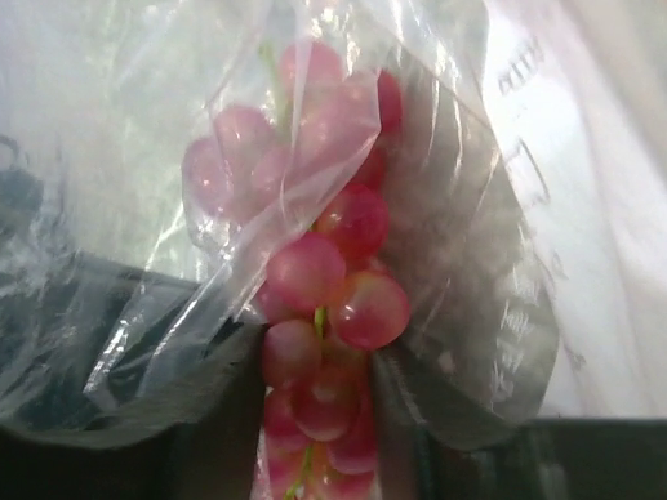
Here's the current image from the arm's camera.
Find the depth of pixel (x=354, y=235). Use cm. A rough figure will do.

13 cm

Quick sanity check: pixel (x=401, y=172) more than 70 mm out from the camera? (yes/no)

yes

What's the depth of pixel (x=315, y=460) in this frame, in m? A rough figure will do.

0.13 m

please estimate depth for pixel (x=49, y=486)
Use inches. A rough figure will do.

2 in

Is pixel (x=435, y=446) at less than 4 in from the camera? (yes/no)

yes

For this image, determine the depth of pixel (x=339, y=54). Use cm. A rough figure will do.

16 cm

